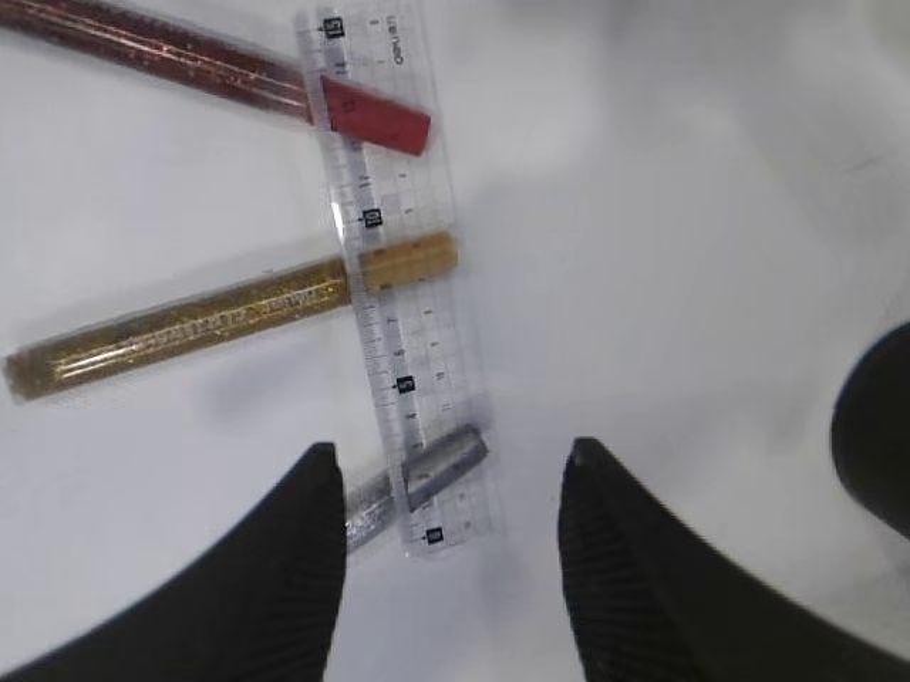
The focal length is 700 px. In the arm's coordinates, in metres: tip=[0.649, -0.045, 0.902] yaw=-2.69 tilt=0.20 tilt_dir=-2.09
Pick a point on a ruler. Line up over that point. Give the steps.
Ruler: pixel (390, 198)
Spot straight below the gripper: (391, 294)
Gap right in the image: about 0.001 m
Gap up in the image: about 0.030 m
Image right, in the arm's axes = (cos(yaw), sin(yaw)) = (cos(-2.69), sin(-2.69)) = (-0.900, -0.436)
Image up, in the arm's axes = (-sin(yaw), cos(yaw)) = (0.436, -0.900)
Move = gap right * image right + gap up * image up = 0.001 * (-0.900, -0.436) + 0.030 * (0.436, -0.900) = (0.012, -0.027) m
Goal = tip + move = (0.649, -0.045) + (0.012, -0.027) = (0.661, -0.072) m
Length of the move = sqrt(0.012^2 + (-0.027)^2) = 0.030 m
Lined up to begin with (within 0.02 m)? 0.030 >= 0.02, so no
